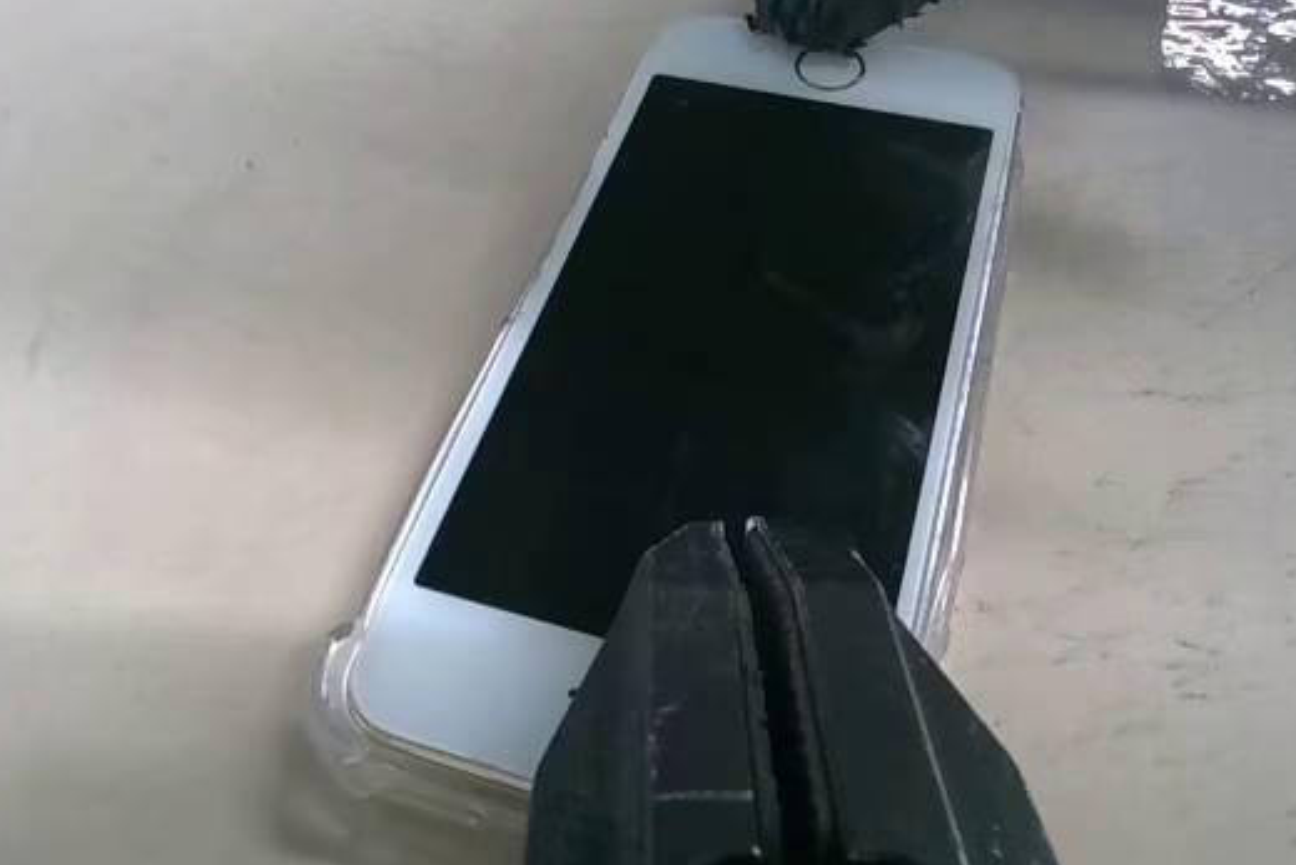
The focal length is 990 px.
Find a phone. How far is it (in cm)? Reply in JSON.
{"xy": [743, 335], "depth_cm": 12.5}
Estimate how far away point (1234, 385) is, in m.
0.128
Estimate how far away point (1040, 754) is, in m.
0.102
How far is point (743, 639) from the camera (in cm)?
7.2
